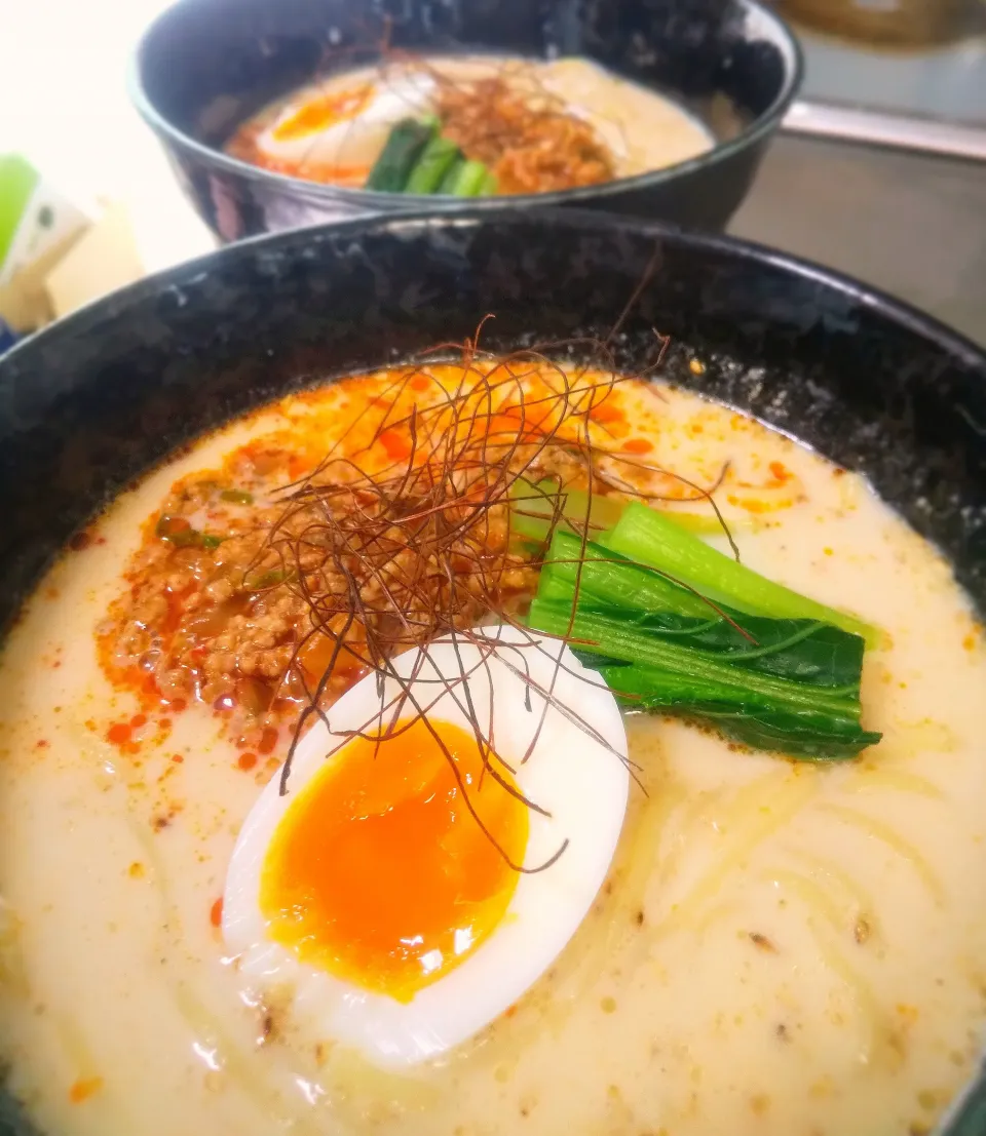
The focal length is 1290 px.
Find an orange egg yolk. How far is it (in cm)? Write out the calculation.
Location: (394, 860)
Endpoints: (308, 963), (490, 755)
Span in the image = √((490 − 308)² + (963 − 755)²) = 276 px
Real span ≈ 3.1 cm
Distance from the camera = focal length × real span / span in the image = 1290 × 3.1 / 276 = 14.5 cm
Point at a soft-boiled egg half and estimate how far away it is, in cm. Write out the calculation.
Location: (431, 846)
Endpoints: (295, 1022), (578, 661)
Span in the image = √((578 − 295)² + (1022 − 661)²) = 459 px
Real span ≈ 5.2 cm
Distance from the camera = focal length × real span / span in the image = 1290 × 5.2 / 459 = 14.6 cm
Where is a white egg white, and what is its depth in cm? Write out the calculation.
Location: (540, 896)
Endpoints: (318, 1036), (581, 668)
Span in the image = √((581 − 318)² + (1036 − 668)²) = 452 px
Real span ≈ 5.2 cm
Distance from the camera = focal length × real span / span in the image = 1290 × 5.2 / 452 = 14.8 cm
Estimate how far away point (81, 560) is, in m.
0.181
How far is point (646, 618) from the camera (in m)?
0.160
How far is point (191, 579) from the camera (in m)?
0.175
